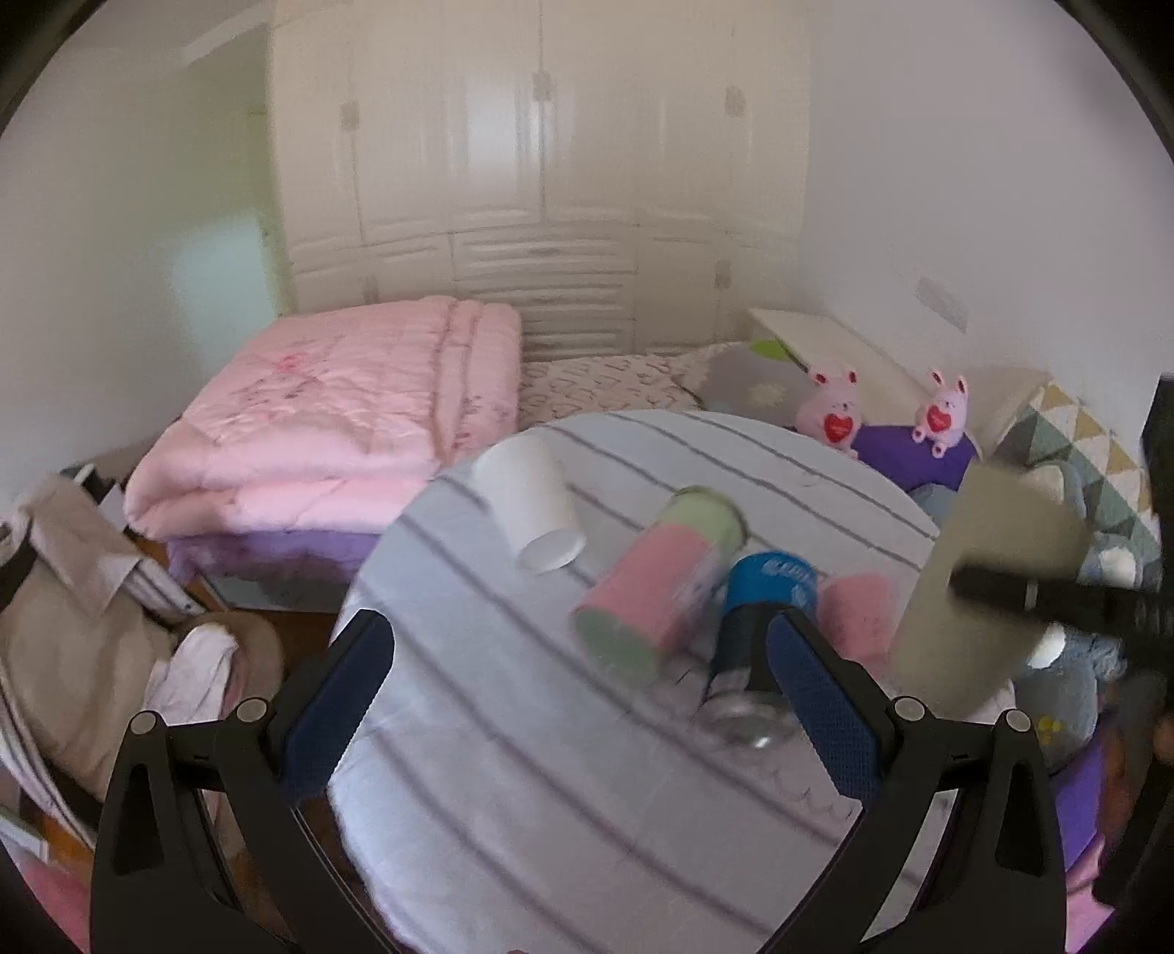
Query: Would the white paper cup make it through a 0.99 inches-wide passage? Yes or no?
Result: No
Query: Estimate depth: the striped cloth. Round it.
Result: 8 inches.
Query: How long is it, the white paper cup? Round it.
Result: Around 4 inches long.
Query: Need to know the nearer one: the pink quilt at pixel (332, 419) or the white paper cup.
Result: It looks like the white paper cup is nearer.
